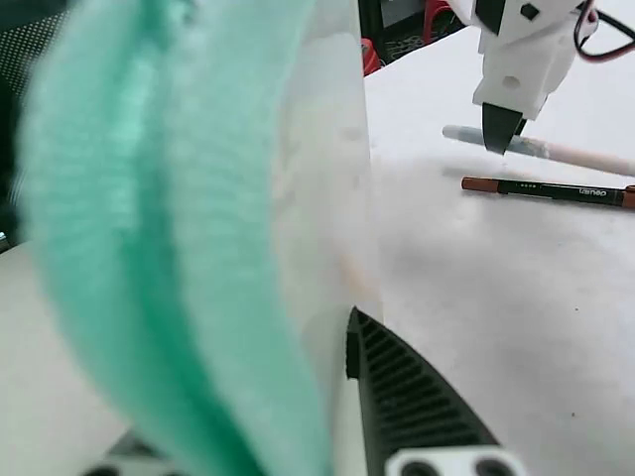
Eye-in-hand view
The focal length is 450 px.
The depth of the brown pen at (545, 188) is 31 cm.
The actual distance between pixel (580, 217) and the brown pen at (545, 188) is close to 3 cm.
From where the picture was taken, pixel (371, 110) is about 46 cm away.
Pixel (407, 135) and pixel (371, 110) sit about 7 cm from each other.
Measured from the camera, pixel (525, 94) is 27 cm away.
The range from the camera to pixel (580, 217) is 29 cm.
